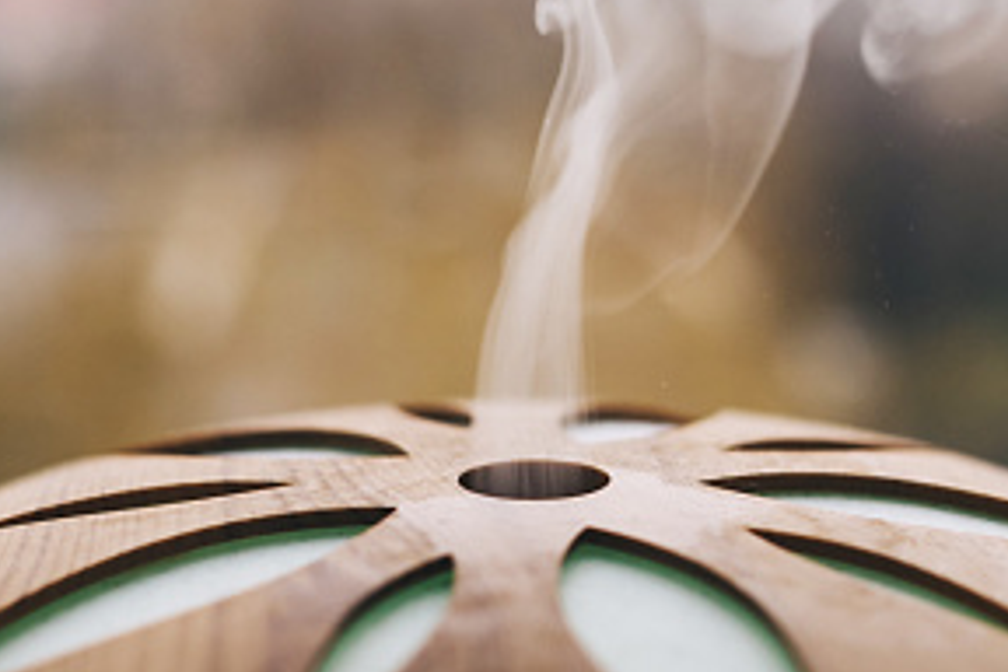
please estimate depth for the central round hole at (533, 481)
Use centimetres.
14.4cm.
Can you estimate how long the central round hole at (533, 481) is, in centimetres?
1.6cm.
